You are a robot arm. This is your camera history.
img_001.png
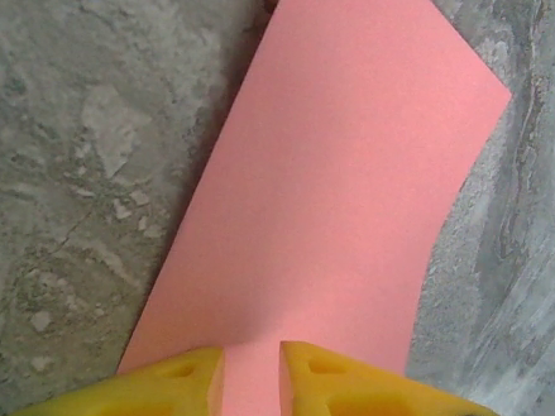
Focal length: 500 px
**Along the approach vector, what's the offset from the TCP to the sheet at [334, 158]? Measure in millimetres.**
15mm.

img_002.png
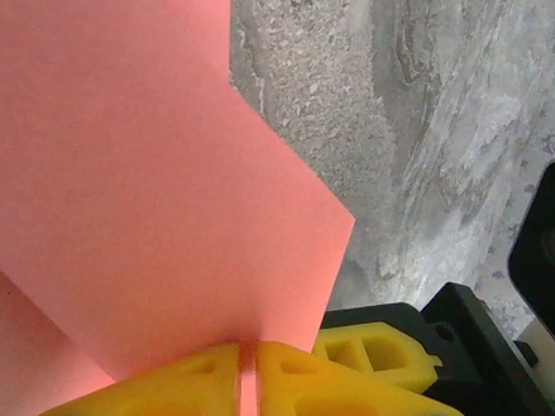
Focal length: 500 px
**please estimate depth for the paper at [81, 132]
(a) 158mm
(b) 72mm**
b

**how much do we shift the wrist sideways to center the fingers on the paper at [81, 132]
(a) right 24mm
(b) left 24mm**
b

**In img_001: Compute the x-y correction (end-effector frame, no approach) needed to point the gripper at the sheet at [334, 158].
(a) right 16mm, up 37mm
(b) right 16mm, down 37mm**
a

